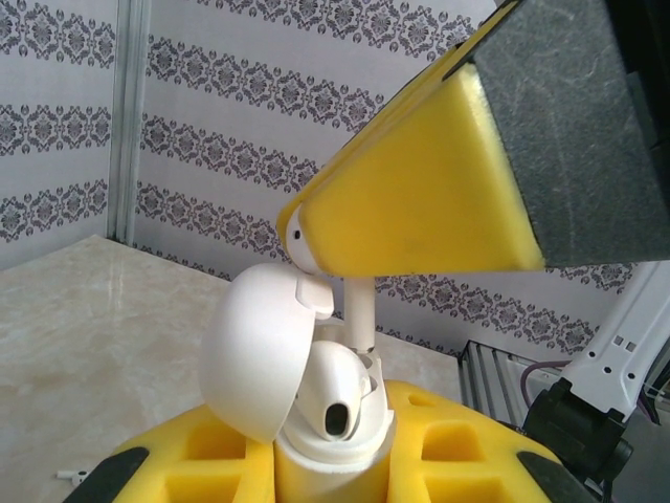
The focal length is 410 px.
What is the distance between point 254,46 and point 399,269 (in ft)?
2.35

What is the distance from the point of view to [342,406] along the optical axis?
72 millimetres

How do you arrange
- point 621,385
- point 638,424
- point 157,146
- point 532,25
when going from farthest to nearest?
point 157,146 > point 638,424 > point 621,385 > point 532,25

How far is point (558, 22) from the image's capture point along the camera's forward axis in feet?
0.22

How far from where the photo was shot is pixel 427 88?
0.249 feet

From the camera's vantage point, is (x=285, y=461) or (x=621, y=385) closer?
(x=285, y=461)

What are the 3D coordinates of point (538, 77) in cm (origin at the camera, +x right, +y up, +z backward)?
(3.5, 2.9, -6.7)

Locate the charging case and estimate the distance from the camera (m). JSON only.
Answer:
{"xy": [333, 449], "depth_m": 0.071}

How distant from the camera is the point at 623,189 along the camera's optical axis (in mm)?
73

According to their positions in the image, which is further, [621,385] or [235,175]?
[235,175]

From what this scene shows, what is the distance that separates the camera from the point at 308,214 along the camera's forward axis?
76 millimetres

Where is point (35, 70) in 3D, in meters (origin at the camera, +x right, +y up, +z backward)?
(-0.417, 0.262, -0.580)

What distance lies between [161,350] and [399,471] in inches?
20.97

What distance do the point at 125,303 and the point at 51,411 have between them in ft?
0.71

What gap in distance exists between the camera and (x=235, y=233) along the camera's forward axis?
0.80 meters

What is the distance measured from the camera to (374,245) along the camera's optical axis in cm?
7.4

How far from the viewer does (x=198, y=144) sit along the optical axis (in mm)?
762

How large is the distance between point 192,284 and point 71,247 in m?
0.23
